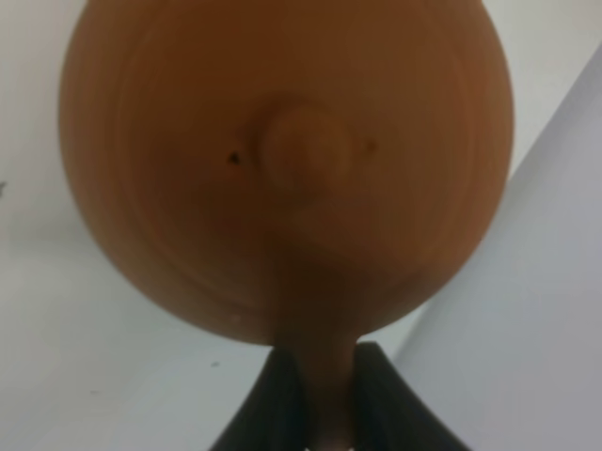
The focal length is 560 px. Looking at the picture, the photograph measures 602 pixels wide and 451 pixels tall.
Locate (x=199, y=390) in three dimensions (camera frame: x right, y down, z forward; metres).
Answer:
(-0.047, 0.076, 0.267)

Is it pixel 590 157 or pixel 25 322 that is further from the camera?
pixel 590 157

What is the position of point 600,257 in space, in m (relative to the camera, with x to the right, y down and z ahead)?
(0.228, 0.022, 0.434)

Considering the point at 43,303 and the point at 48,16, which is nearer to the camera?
the point at 48,16

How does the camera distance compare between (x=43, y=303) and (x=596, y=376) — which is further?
(x=596, y=376)

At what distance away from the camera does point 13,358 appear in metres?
0.19

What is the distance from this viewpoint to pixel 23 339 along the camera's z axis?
18.4 centimetres

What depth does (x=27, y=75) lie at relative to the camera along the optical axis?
0.451 feet

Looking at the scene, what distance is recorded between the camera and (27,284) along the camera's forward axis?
0.17m

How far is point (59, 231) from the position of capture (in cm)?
16.8

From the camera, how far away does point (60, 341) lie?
195 mm

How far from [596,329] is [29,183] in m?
0.41

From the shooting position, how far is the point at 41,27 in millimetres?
133

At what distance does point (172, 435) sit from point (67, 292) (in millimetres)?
121

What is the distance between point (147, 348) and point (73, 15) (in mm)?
132

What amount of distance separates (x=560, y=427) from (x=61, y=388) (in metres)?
0.38

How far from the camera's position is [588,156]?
43.3cm

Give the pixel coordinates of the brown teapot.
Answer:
[287, 160]
